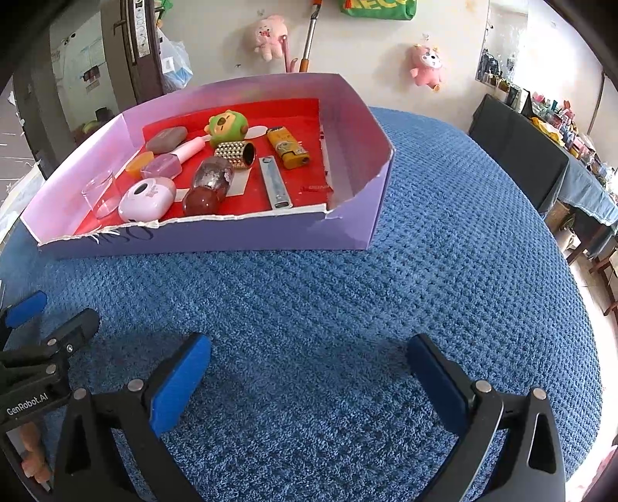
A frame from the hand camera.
- Tell me the distance between the camera and the purple cardboard tray at pixel (359, 216). No need to be exact.
- Roughly 11 centimetres
- The metal bar at pixel (275, 182) is how far from the camera? No need to be exact.
- Roughly 16 centimetres
- Farther one, the spot at pixel (204, 103) or the yellow lighter at pixel (287, 148)?
- The spot at pixel (204, 103)
- Estimate the distance that separates the metal bar at pixel (275, 182) and the yellow lighter at pixel (287, 148). No need to be exact.
- Roughly 5 centimetres
- In three-dimensional space, how far apart are the purple cardboard tray at pixel (359, 216) and the spot at pixel (252, 405)? No need to be exact.
- Roughly 10 centimetres
- camera to the studded gold cylinder at pixel (235, 154) distance pls
No need to be exact.
- Roughly 17 centimetres
- camera to the dark red bottle at pixel (210, 185) distance pls
No need to be exact.
- Roughly 15 centimetres
